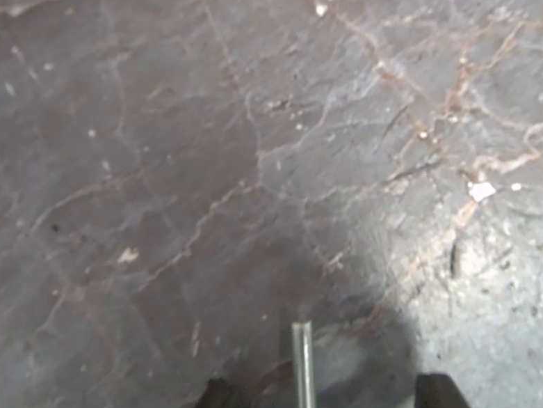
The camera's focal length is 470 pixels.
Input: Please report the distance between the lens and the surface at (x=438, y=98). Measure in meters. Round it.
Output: About 0.09 m.
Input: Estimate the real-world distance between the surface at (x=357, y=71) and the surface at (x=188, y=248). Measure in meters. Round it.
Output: Somewhere around 0.05 m.
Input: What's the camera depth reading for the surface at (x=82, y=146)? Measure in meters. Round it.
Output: It's 0.09 m away.
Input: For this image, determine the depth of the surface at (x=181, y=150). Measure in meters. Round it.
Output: Somewhere near 0.09 m.
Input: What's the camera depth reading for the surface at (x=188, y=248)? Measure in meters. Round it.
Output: It's roughly 0.09 m from the lens.
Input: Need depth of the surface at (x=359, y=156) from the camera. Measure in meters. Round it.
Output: Looks like 0.09 m.
